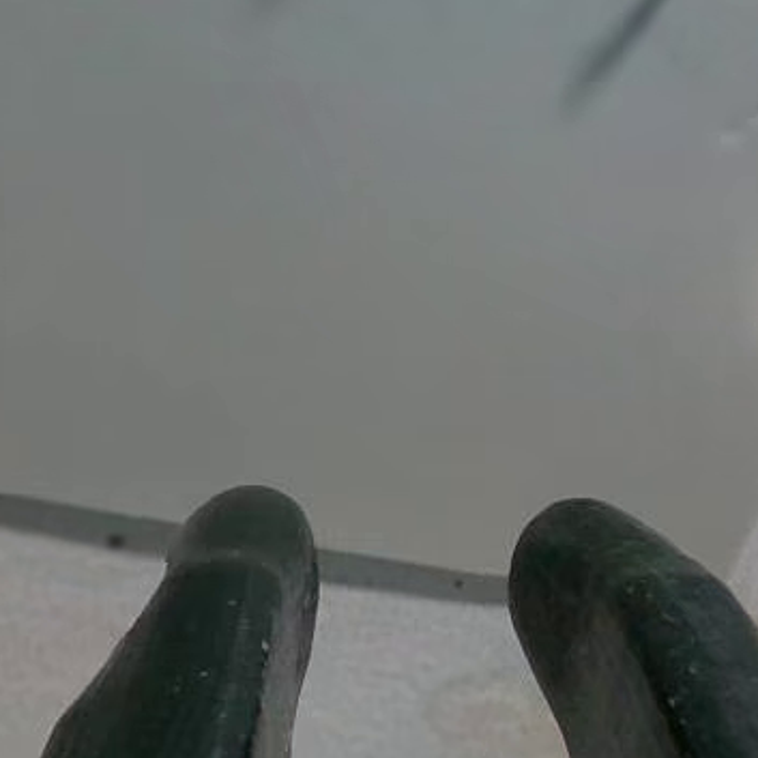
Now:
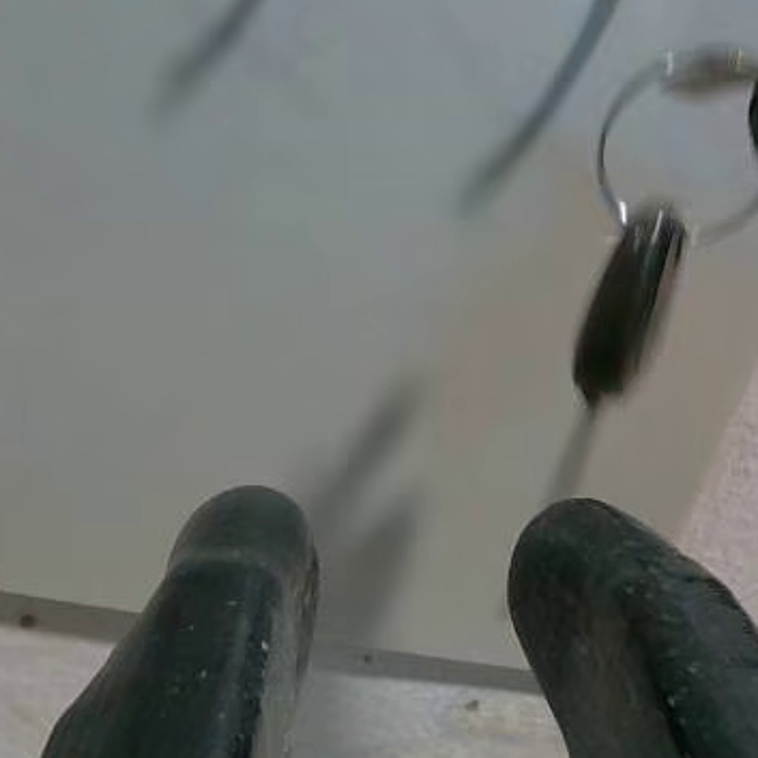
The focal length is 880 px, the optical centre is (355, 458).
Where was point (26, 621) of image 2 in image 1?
[114, 542]
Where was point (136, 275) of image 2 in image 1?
[229, 177]
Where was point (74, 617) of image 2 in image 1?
[163, 537]
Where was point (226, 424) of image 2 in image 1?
[319, 335]
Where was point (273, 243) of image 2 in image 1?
[370, 142]
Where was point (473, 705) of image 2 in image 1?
hidden
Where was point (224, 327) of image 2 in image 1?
[318, 232]
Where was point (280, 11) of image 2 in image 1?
out of view
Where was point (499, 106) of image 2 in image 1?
out of view
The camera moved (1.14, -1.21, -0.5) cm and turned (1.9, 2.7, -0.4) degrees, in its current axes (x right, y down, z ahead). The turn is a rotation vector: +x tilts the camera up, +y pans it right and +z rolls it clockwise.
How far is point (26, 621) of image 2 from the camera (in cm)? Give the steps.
In image 1: (114, 542)
Lens distortion: small
With the camera's turn undone = (114, 542) rotated by (-1.9, -2.7, 0.4) degrees = (67, 571)
Parallax in y = 571 − 621 = -50 px
Pixels from centre = 571 − 458 = 113 px
Depth = (focal length × move down − pixels from centre × move ahead) / parallax = (880 × (-1.21) − 113 × (-0.5)) / (-50) = (-1064.8 − (-56.5)) / (-50) = -1008.3 / (-50) = 20.2 cm
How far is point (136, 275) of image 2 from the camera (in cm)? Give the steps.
In image 1: (229, 177)
Lens distortion: small
With the camera's turn undone = (229, 177) rotated by (-1.9, -2.7, 0.4) degrees = (190, 206)
Parallax in y = 206 − 275 = -69 px
Pixels from centre = 206 − 458 = -252 px
Depth = (focal length × move down − pixels from centre × move ahead) / parallax = (880 × (-1.21) − (-252) × (-0.5)) / (-69) = (-1064.8 − 126) / (-69) = -1190.8 / (-69) = 17.3 cm
